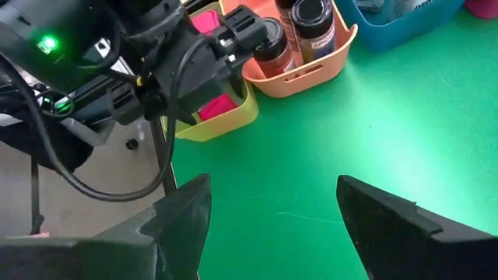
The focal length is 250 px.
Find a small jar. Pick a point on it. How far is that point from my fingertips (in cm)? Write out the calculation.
Where the fingertips would meet: pixel (276, 185), depth ~ 10.9 cm
Small jar: pixel (312, 11), depth ~ 26.3 cm
Forward = object depth - fingertip depth = 26.3 - 10.9 = 15.4 cm
Right of the fingertips ~ 5.3 cm
Down from the fingertips ~ -15.5 cm
Straight-line distance = sqrt(forward**2 + right**2 + down**2) = sqrt(15.4**2 + 5.3**2 + (-15.5)**2) = 22.5 cm
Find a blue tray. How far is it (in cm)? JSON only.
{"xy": [383, 34], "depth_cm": 29.8}
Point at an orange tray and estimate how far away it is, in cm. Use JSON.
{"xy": [288, 84], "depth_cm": 32.0}
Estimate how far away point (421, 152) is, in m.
0.291
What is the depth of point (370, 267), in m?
0.083
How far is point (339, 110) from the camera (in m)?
0.336
